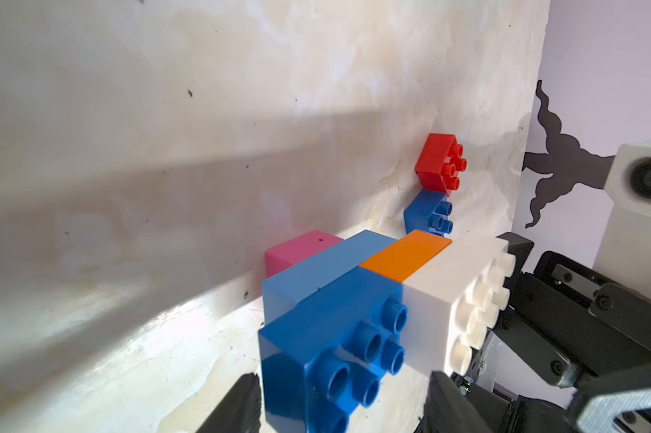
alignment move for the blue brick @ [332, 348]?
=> Just 2 mm to the left and 19 mm up.
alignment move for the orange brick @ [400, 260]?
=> Just 24 mm to the right and 17 mm up.
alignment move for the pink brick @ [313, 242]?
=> Just 12 mm to the left and 14 mm up.
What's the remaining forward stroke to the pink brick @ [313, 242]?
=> Approx. 59 mm.
